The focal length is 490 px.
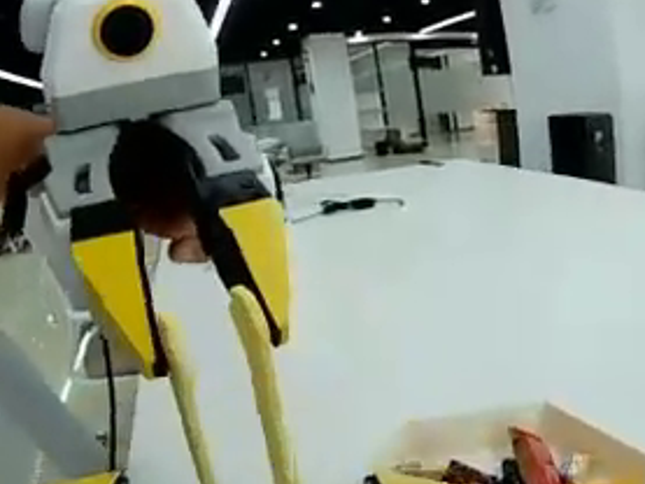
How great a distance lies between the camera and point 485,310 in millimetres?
579

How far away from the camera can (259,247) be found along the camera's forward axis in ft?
0.472

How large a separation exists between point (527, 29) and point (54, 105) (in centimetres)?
349.3

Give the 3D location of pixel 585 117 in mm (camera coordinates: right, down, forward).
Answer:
(1531, -719, 2488)

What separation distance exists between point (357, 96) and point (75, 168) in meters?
6.162

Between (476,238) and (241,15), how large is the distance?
5.604m

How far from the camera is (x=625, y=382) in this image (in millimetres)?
382

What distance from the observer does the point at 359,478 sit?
12.90 inches

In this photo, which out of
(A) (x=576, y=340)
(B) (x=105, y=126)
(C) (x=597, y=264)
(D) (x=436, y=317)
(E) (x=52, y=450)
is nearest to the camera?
(B) (x=105, y=126)

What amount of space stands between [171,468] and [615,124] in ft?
9.690

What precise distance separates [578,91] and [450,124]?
3210 millimetres

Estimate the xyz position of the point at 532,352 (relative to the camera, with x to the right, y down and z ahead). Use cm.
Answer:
(21.9, 10.9, 46.7)

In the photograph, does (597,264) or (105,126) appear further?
(597,264)

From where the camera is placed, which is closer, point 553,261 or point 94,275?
point 94,275

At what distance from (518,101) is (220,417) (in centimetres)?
344.4

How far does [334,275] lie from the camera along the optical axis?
0.769 m

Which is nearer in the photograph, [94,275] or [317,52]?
[94,275]

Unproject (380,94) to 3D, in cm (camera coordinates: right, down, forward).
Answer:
(75.4, -182.9, 591.7)

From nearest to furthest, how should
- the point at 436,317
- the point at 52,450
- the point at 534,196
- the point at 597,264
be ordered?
the point at 52,450 → the point at 436,317 → the point at 597,264 → the point at 534,196

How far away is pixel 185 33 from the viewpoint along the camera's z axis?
0.630 feet

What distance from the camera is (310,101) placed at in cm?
589.5

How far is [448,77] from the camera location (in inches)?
230.35

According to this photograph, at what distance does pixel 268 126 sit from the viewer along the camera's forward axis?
5964mm
